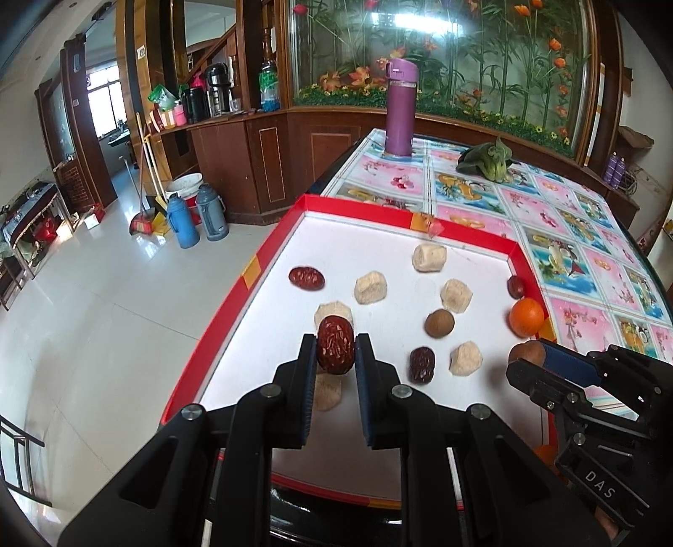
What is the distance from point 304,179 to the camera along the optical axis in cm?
150.3

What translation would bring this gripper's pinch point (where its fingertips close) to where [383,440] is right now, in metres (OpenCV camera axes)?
(0.015, 0.014, -0.065)

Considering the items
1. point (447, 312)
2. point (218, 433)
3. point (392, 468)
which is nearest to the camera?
point (218, 433)

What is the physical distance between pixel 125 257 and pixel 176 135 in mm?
984

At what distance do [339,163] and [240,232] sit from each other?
50.26 inches

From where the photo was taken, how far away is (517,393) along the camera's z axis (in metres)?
0.14

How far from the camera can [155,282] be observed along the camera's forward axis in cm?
128.0

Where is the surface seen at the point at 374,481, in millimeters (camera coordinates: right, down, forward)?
(23, 118, 113)

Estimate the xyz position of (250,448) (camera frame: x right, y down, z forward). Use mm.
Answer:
(-21, 44, 53)

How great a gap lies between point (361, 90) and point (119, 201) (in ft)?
9.84

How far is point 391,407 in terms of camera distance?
0.242ft

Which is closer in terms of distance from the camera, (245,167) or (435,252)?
(435,252)

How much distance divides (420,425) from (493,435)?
2.3cm

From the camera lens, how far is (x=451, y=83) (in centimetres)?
96.0

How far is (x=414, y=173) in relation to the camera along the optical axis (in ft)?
1.43

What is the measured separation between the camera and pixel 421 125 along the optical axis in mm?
1088

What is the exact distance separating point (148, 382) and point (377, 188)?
3.816 feet

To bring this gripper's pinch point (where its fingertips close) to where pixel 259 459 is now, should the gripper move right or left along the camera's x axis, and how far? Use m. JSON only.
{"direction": "left", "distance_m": 0.018}

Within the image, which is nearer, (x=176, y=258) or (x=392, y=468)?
(x=392, y=468)

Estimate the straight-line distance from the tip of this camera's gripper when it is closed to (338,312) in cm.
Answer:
4.8

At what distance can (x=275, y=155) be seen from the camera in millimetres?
1358

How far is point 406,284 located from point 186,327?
116.2 cm

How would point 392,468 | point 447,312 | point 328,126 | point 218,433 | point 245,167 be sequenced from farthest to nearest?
point 245,167 > point 328,126 > point 447,312 > point 392,468 > point 218,433

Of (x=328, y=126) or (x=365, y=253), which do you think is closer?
(x=365, y=253)

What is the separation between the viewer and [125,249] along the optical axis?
1537 millimetres

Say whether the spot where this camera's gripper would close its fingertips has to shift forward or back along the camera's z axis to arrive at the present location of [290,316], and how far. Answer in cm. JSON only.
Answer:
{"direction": "forward", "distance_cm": 6.5}

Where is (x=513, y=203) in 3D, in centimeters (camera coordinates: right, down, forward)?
(32.7, -13.3, 37.3)
